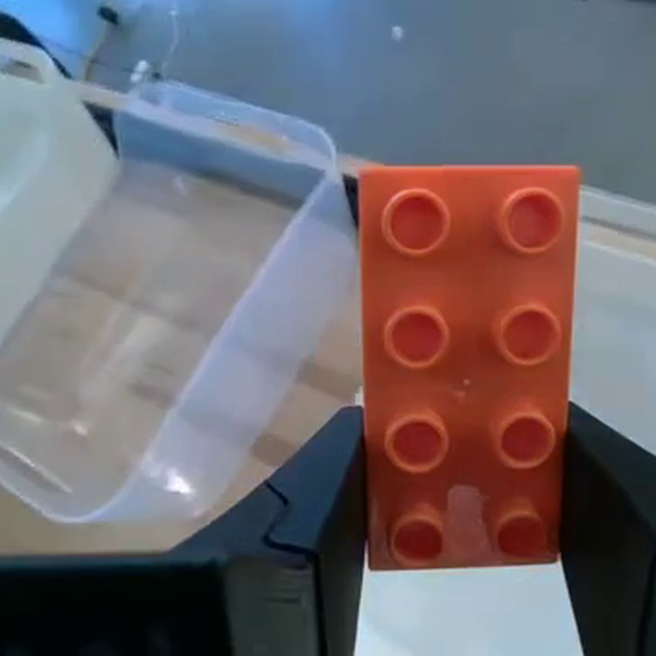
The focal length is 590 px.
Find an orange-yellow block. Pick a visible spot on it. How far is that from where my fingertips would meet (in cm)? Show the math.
Where the fingertips would meet: at (450, 431), depth: about 10.9 cm
Orange-yellow block: at (467, 226), depth: about 8.3 cm
Ahead = object depth - fingertip depth = 8.3 - 10.9 = -2.6 cm
Right of the fingertips: about 0.0 cm
Down from the fingertips: about -3.3 cm
Straight-line distance = sqrt(ahead^2 + right^2 + down^2) = sqrt((-2.6)^2 + 0.0^2 + (-3.3)^2) = 4.2 cm
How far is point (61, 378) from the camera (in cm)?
34.5
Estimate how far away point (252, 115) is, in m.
0.293
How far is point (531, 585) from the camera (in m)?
0.258
